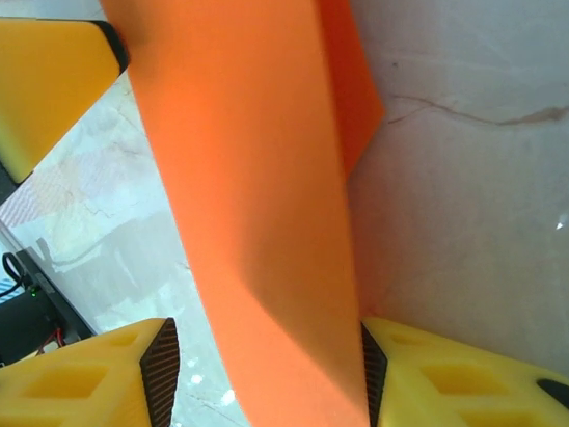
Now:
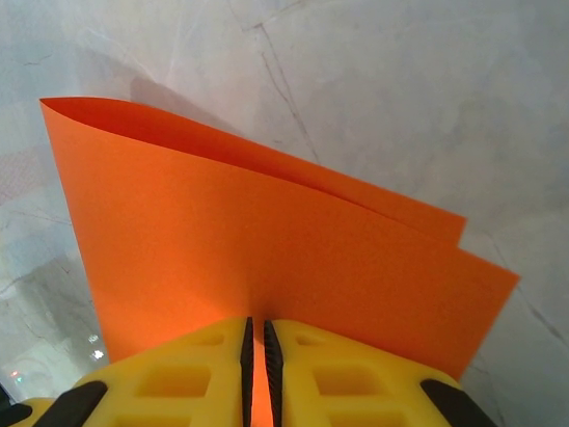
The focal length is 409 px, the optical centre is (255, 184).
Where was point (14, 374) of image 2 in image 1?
[89, 294]
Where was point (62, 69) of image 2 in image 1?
out of view
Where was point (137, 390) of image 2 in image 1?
on the gripper
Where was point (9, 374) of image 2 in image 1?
[86, 297]
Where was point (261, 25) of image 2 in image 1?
out of view
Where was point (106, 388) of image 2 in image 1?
on the gripper
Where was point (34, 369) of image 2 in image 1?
[99, 266]
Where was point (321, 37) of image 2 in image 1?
out of view
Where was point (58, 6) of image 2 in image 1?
out of view
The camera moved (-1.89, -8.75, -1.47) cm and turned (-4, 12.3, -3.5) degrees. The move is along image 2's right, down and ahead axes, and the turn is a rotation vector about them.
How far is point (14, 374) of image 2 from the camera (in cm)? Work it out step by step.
Match in image 1: (89, 294)
Lens distortion: small
Without the rotation = (89, 294) rotated by (4, -12.3, 3.5) degrees = (-28, 261)
Disparity in y = 261 - 374 = -113 px
Pixels from centre = 261 - 184 = 77 px
Depth = (focal length × move down - pixels from centre × move ahead) / disparity = (409 × (-8.75) - 77 × (-1.47)) / (-113) = (-3578.75 - (-113.19)) / (-113) = -3465.56 / (-113) = 30.7 cm
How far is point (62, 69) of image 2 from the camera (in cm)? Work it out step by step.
Match in image 1: out of view, so can't triangulate
Estimated depth ≈ 10.5 cm
